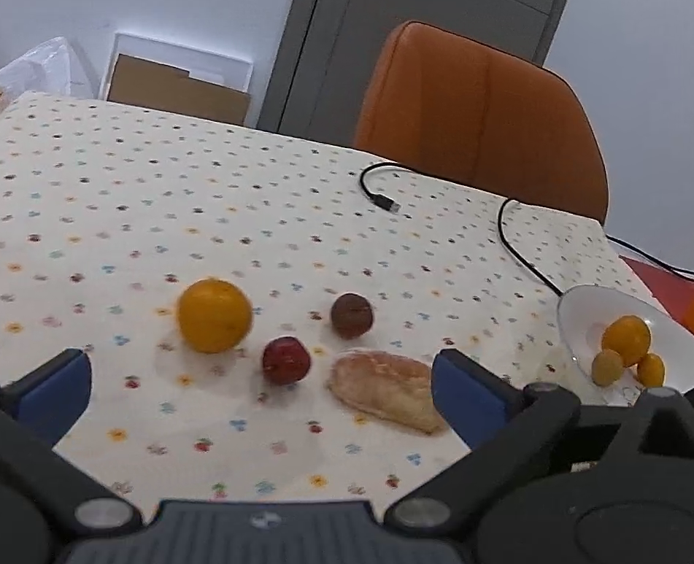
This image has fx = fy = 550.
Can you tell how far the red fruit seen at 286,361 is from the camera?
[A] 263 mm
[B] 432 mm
[A]
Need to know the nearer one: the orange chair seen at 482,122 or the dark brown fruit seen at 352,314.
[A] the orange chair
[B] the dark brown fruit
[B]
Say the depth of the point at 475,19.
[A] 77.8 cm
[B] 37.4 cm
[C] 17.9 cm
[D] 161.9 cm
[D]
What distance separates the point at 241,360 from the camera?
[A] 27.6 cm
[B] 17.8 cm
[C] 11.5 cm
[A]
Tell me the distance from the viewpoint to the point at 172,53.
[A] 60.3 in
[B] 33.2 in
[A]
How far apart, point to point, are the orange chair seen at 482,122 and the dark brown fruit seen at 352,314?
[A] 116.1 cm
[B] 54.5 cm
[B]
